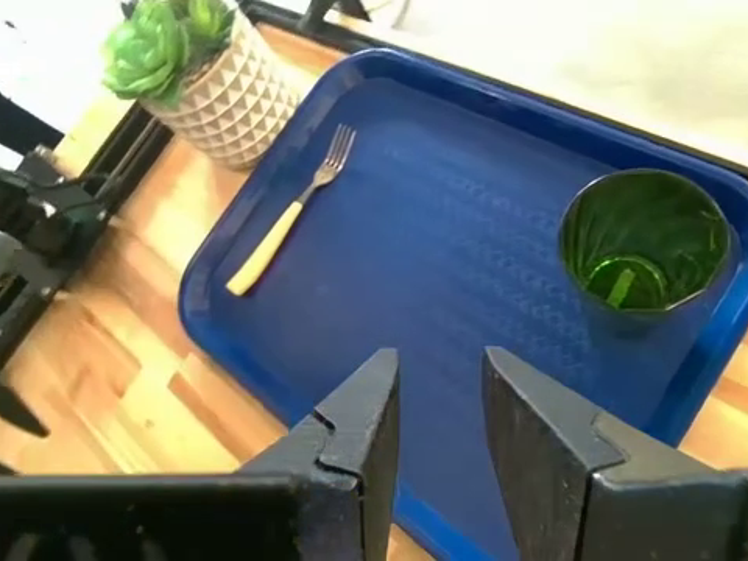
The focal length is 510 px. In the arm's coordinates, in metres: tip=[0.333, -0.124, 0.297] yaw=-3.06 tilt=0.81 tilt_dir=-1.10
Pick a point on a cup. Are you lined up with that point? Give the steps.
Cup: pixel (644, 243)
Spot straight below the gripper: (564, 447)
Error right in the image ~ 0.073 m
Error up in the image ~ 0.134 m
Image right, in the arm's axes = (cos(yaw), sin(yaw)) = (cos(-3.06), sin(-3.06)) = (-0.997, -0.082)
Image up, in the arm's axes = (-sin(yaw), cos(yaw)) = (0.082, -0.997)
Move = error right * image right + error up * image up = 0.073 * (-0.997, -0.082) + 0.134 * (0.082, -0.997) = (-0.062, -0.140) m
Goal = tip + move = (0.333, -0.124) + (-0.062, -0.140) = (0.271, -0.264) m
Distance to move = sqrt((-0.062)**2 + (-0.140)**2) = 0.153 m
Lined up (within 0.02 m)? 0.153 >= 0.02, so no
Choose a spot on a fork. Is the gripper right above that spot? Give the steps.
Fork: pixel (289, 214)
Spot straight below the gripper: (564, 447)
Error right in the image ~ -0.239 m
Error up in the image ~ 0.228 m
Image right, in the arm's axes = (cos(yaw), sin(yaw)) = (cos(-3.06), sin(-3.06)) = (-0.997, -0.082)
Image up, in the arm's axes = (-sin(yaw), cos(yaw)) = (0.082, -0.997)
Move = error right * image right + error up * image up = -0.239 * (-0.997, -0.082) + 0.228 * (0.082, -0.997) = (0.257, -0.208) m
Goal = tip + move = (0.333, -0.124) + (0.257, -0.208) = (0.590, -0.332) m
Distance to move = sqrt(0.257**2 + (-0.208)**2) = 0.331 m
Lined up (within 0.02 m)? 0.331 >= 0.02, so no
